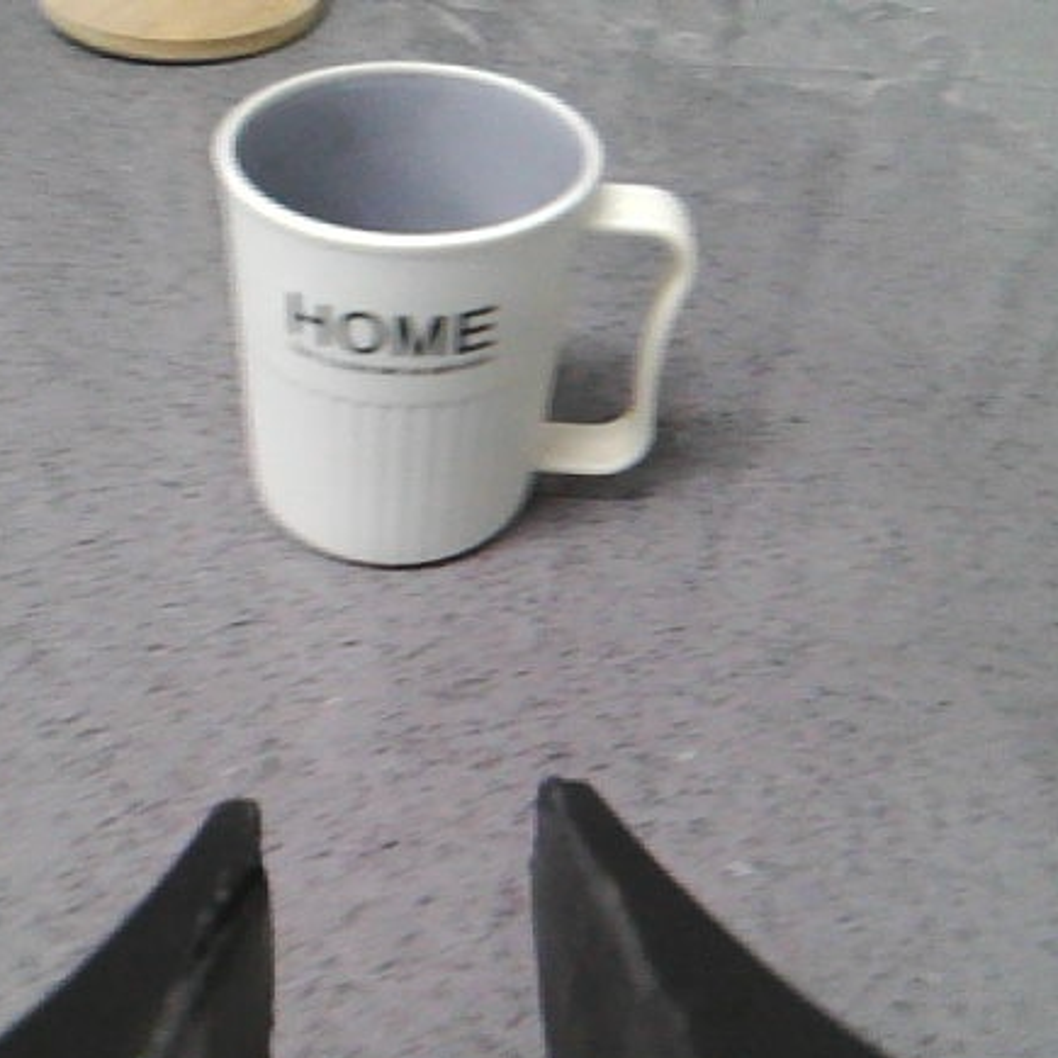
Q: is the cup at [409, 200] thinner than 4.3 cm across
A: No.
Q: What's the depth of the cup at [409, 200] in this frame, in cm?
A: 30.8
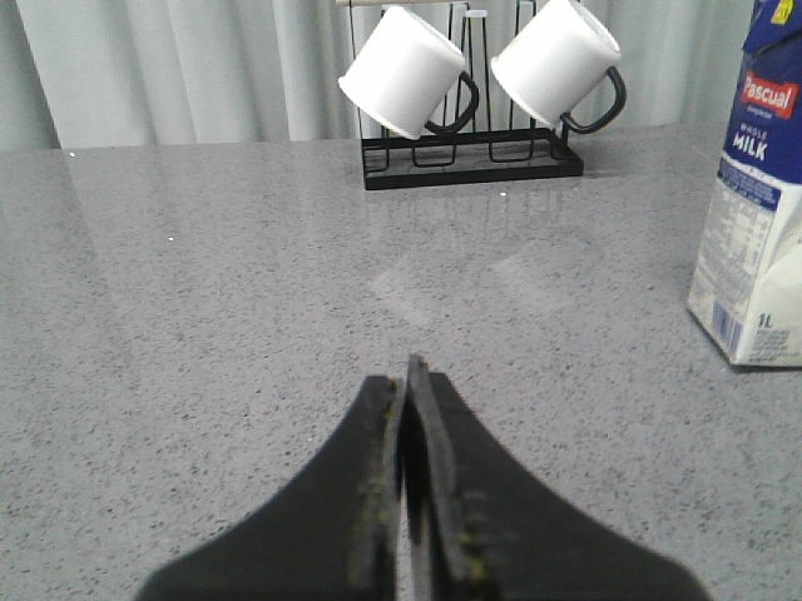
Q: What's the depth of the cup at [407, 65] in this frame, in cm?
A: 54.2
